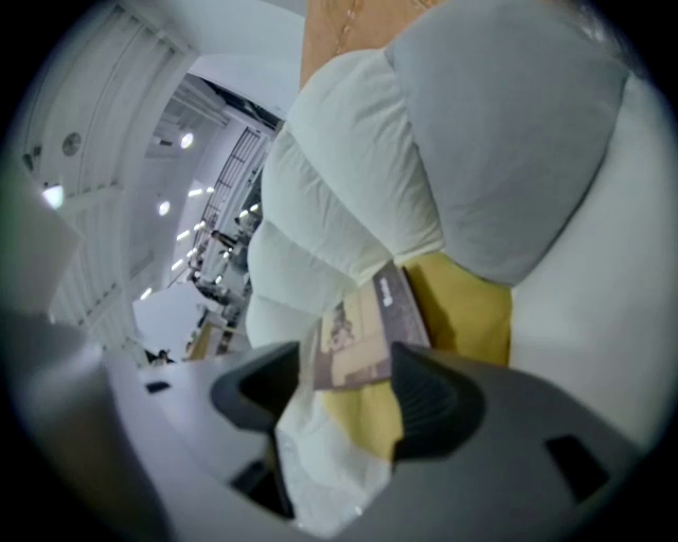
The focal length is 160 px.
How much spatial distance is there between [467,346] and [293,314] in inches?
14.27

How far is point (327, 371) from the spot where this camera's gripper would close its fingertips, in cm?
17.2

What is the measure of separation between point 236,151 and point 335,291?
768.5cm

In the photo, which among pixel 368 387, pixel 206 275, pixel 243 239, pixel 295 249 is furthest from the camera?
pixel 206 275

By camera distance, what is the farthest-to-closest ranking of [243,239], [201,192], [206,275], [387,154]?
[206,275] > [201,192] > [243,239] > [387,154]

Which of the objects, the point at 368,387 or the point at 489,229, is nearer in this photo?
the point at 489,229

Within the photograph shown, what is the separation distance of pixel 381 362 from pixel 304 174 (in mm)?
315

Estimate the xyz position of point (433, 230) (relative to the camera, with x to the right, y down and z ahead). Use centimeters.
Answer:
(14.0, -5.7, 22.4)

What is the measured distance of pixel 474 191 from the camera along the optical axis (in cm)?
11.4

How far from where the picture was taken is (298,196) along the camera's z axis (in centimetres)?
28.4

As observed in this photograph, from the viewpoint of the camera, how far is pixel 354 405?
0.707 feet

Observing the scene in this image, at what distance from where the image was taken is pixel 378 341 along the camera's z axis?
0.182 metres

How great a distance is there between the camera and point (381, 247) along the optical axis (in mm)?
308

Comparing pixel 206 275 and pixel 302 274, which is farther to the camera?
pixel 206 275

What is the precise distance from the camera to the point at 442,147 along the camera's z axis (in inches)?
4.65

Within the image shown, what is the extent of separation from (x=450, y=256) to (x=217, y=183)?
8.029 metres

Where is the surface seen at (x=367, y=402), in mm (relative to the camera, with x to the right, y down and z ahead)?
(37, 209, 202)

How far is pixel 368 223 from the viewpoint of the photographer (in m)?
0.269

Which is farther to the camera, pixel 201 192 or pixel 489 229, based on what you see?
pixel 201 192

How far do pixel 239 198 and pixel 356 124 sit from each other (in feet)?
24.540

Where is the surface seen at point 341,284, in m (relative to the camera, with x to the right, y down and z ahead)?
(-0.003, 0.040, 0.373)

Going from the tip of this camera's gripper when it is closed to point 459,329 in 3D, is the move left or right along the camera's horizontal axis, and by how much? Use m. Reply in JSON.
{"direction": "right", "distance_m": 0.141}

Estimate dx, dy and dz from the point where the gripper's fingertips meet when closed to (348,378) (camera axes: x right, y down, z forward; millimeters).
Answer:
(14, 98, 86)

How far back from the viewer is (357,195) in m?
0.232

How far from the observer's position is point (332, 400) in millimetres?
253

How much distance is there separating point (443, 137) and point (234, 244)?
10.635 ft

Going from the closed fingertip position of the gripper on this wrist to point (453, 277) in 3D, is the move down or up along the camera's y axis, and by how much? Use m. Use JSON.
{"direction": "up", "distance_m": 0.038}
